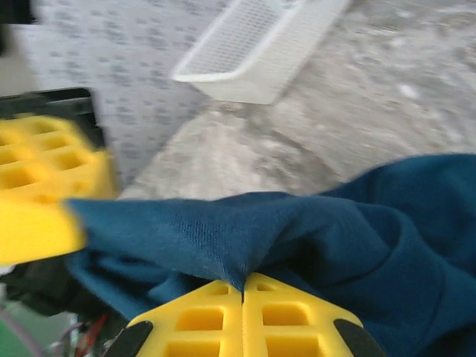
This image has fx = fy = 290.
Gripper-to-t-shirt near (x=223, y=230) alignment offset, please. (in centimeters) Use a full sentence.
Depth aside, aligning with the t-shirt near (x=223, y=230) needs a move of 0.6 centimeters to the left and 2.1 centimeters up.
